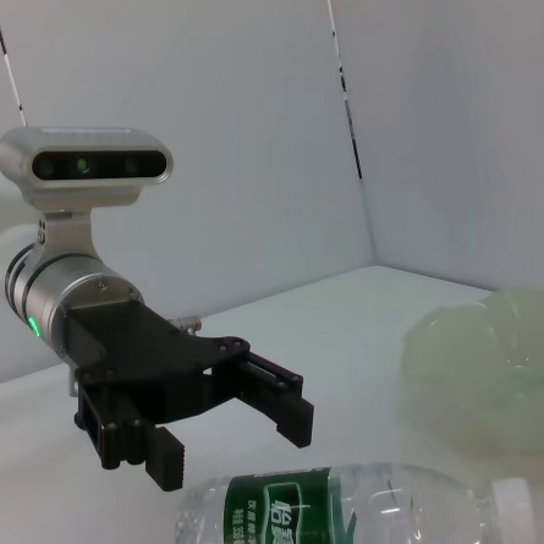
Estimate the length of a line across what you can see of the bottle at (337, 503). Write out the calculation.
True size ≈ 17.6 cm
Edge pixels: (182, 503), (529, 503)
Apparent size = 529 - 182 = 347 px
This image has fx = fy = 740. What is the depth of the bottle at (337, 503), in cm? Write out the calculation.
Distance = focal length * true size / apparent size = 740 * 17.6 / 347 = 37.5 cm
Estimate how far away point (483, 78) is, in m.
0.728
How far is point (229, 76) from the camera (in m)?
0.923
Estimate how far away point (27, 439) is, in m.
0.668
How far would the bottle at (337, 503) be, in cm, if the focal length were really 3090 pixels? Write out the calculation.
Distance = focal length * true size / apparent size = 3090 * 17.6 / 347 = 156.7 cm
